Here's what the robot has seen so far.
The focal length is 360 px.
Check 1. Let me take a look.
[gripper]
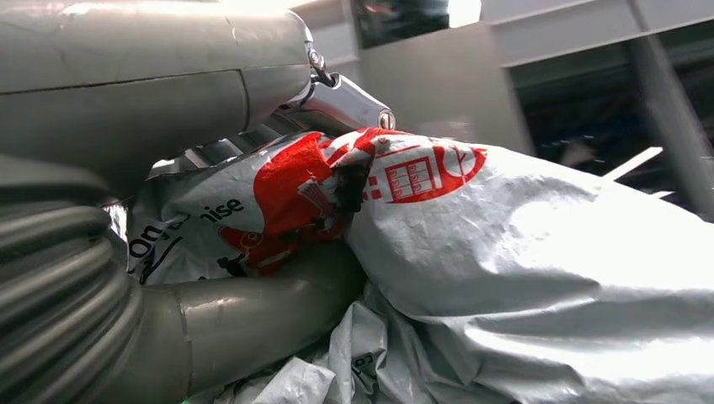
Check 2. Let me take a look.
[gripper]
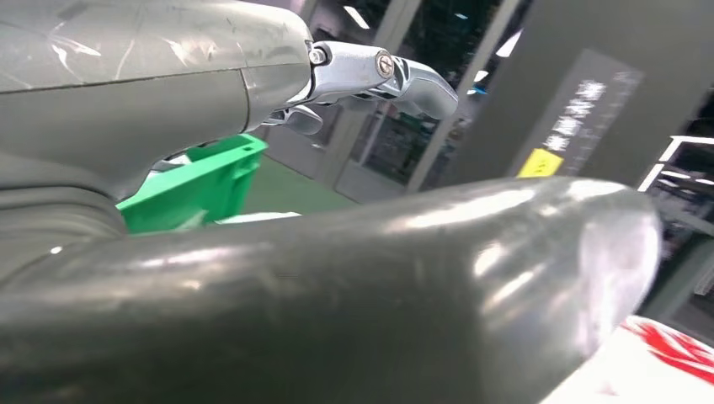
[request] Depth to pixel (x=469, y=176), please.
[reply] approx. 332 mm
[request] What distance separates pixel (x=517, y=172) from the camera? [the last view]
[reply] approx. 320 mm
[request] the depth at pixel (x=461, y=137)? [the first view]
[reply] approx. 367 mm
